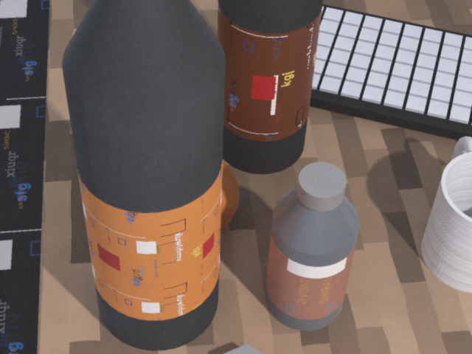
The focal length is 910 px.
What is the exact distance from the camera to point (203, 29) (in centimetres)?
47.6

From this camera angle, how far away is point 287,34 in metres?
0.639

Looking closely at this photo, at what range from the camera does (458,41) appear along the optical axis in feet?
2.760

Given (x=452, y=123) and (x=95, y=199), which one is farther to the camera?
(x=452, y=123)

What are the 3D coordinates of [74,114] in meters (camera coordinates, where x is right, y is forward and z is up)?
(-0.087, 0.490, 0.034)

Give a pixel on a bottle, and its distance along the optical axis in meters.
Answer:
(311, 249), 0.582 meters

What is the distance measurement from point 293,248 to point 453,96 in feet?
0.935

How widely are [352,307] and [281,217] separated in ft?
0.381

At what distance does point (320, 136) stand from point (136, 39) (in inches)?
13.97

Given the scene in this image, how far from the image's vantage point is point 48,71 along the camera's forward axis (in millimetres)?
823

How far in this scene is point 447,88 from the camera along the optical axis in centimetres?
79.9

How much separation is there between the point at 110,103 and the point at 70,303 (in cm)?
24.5

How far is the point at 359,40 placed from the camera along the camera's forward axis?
83.7 centimetres

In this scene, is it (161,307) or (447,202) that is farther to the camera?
(447,202)

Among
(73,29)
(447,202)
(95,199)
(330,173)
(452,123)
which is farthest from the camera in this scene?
(73,29)

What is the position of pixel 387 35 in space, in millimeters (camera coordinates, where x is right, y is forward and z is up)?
(141, 844, 132)

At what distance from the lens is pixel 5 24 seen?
2.071m

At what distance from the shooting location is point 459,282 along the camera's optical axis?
0.673 m
